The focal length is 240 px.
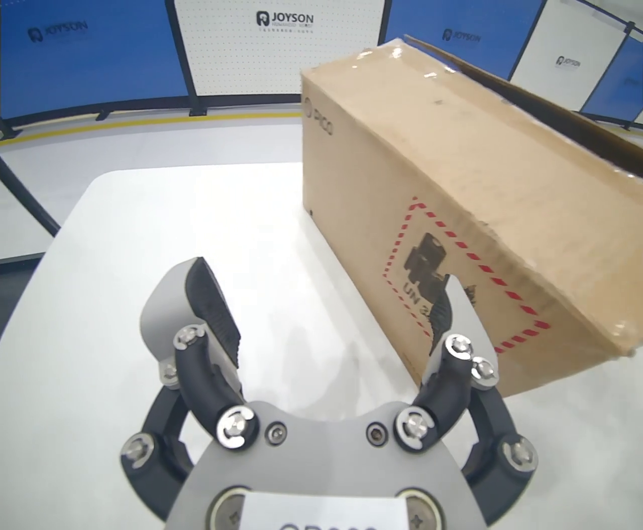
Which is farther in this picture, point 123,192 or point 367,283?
point 123,192

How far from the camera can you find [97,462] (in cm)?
16.5

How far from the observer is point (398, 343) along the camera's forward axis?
0.23m

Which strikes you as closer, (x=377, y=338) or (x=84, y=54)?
(x=377, y=338)

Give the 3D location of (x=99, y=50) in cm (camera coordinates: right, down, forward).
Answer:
(-154.3, -144.5, 142.6)

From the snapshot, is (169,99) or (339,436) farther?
(169,99)

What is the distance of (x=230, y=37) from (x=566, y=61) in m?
3.30

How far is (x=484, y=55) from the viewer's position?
2.04 meters

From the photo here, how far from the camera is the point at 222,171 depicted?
39.3 centimetres

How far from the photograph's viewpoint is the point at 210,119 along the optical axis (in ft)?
6.04

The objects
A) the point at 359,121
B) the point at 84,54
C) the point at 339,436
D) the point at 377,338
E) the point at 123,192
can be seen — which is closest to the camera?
the point at 339,436

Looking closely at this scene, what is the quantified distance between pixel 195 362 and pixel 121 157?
2.01 meters

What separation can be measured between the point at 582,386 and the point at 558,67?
3666mm

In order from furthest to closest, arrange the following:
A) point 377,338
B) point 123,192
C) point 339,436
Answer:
point 123,192 > point 377,338 > point 339,436

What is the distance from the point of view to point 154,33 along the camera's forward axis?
1450 mm

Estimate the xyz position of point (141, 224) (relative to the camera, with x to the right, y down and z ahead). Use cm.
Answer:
(-24.8, -5.4, 31.0)

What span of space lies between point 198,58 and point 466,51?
2246 mm

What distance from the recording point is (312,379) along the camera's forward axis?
216 mm

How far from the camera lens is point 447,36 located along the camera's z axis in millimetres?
1871

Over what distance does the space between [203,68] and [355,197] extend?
7.406 ft

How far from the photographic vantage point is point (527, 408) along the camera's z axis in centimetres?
21.4

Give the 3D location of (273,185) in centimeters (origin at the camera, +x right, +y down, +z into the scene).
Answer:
(-8.7, -12.7, 38.3)

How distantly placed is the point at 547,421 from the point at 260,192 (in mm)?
439
